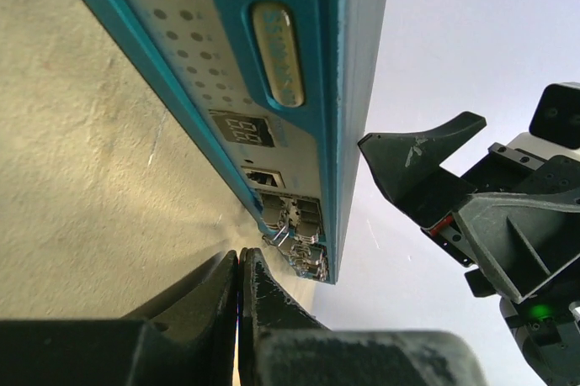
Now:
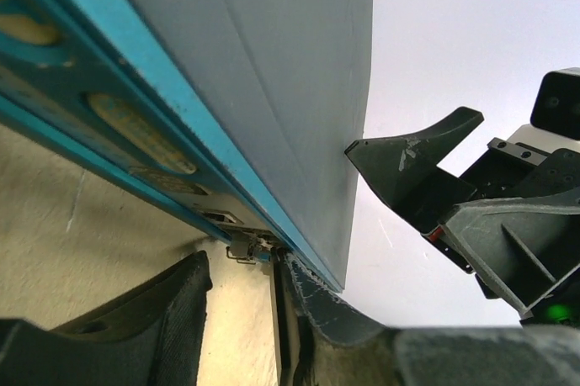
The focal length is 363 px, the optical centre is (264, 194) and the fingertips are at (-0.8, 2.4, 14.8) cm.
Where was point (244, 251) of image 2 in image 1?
[275, 220]
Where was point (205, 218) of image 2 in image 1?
[247, 180]
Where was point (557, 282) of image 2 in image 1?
[551, 275]
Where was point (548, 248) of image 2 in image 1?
[545, 243]
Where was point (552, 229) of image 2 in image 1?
[550, 225]
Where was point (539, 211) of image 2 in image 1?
[541, 207]
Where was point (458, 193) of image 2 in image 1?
[459, 192]
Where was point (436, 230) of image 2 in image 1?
[439, 224]
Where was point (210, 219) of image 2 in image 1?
[252, 181]
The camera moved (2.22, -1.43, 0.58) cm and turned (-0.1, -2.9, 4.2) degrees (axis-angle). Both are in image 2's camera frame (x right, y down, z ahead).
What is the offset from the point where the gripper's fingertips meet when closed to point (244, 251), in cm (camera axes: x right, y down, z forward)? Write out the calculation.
Same point in image 1: (275, 220)
Lens distortion: small
With the camera's turn undone = (275, 220) rotated by (0.1, 2.9, -4.2) degrees = (295, 218)
Parallax in x = 295 - 244 = 51 px
Pixels from centre = 295 - 264 = 31 px
Depth = (focal length * move right - pixels from centre * move ahead) / parallax = (363 * 2.22 - 31 * 0.58) / 51 = (805.86 - 17.98) / 51 = 787.88 / 51 = 15.4 cm
Right of the camera = (x - centre x) * depth / focal length = (244 - 264) * 15.4 / 363 = -0.8 cm
Down from the camera = (y - centre y) * depth / focal length = (251 - 194) * 15.4 / 363 = 2.4 cm
Offset = (right, down, depth) - fingertips = (-0.8, 2.4, 15.4) - (-0.8, 2.4, 14.8) = (0.0, 0.0, 0.6) cm
Between the fingers? yes
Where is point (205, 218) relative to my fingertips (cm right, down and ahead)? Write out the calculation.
Same point in image 1: (247, 180)
Lens distortion: small
With the camera's turn undone = (247, 180) rotated by (0.1, 2.9, -4.2) degrees = (264, 180)
Parallax in x = 264 - 205 = 59 px
Pixels from centre = 264 - 264 = 0 px
Depth = (focal length * move right - pixels from centre * move ahead) / parallax = (363 * 2.22 - 0 * 0.58) / 59 = (805.86 - 0) / 59 = 805.86 / 59 = 13.7 cm
Right of the camera = (x - centre x) * depth / focal length = (205 - 264) * 13.7 / 363 = -2.2 cm
Down from the camera = (y - centre y) * depth / focal length = (218 - 194) * 13.7 / 363 = 0.9 cm
Offset = (right, down, depth) - fingertips = (-2.2, 0.9, 13.7) - (-0.8, 2.4, 14.8) = (-1.4, -1.5, -1.1) cm
Between the fingers? no
